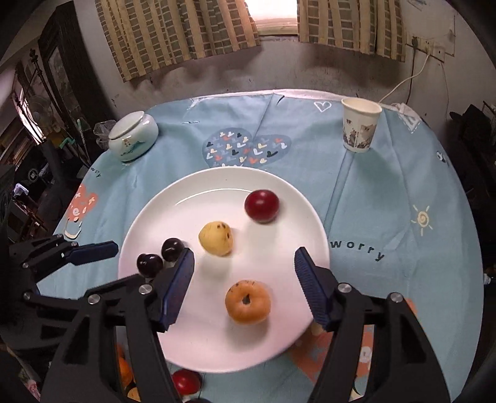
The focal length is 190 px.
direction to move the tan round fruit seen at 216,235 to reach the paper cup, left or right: right
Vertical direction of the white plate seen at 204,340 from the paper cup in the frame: down
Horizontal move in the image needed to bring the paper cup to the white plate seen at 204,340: left.
